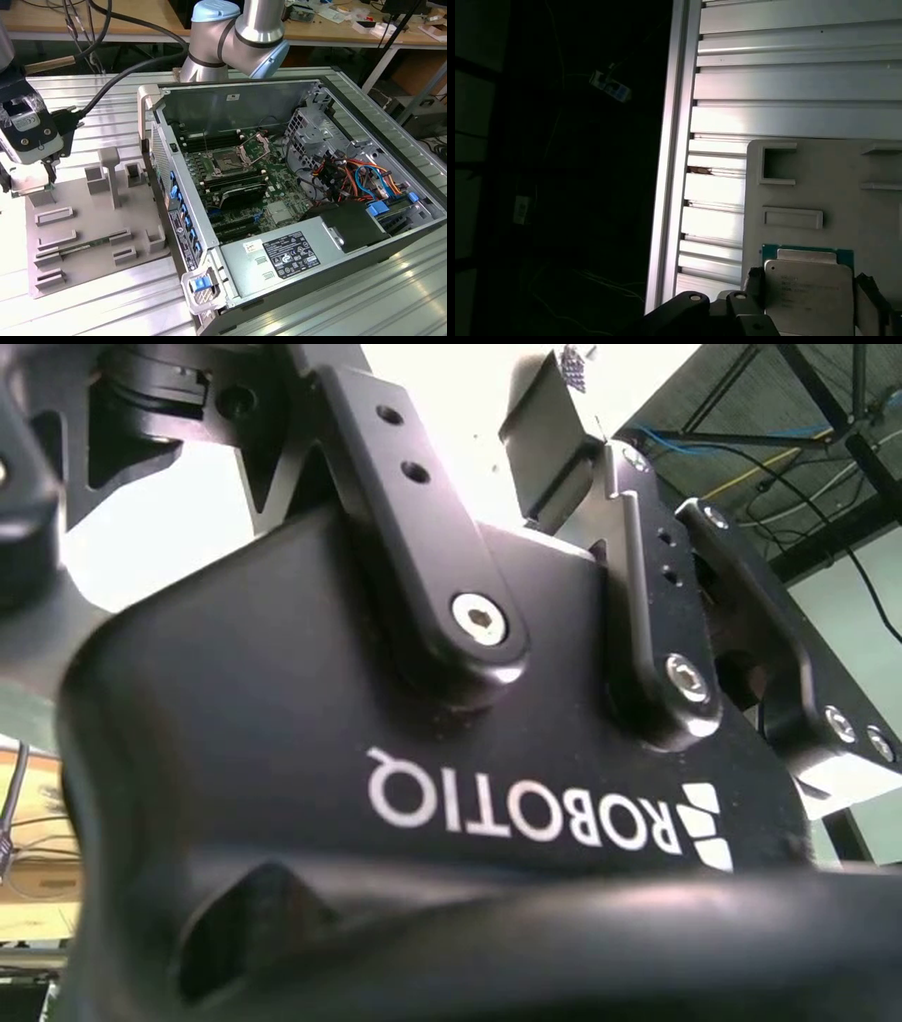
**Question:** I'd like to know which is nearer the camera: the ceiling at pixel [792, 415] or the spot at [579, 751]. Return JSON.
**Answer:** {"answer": "spot at [579, 751]"}

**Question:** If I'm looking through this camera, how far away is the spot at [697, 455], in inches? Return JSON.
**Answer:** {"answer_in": 49.4}

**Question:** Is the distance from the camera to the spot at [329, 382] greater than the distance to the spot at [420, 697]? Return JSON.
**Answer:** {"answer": true}

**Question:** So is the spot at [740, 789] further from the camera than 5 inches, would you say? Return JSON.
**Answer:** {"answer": false}

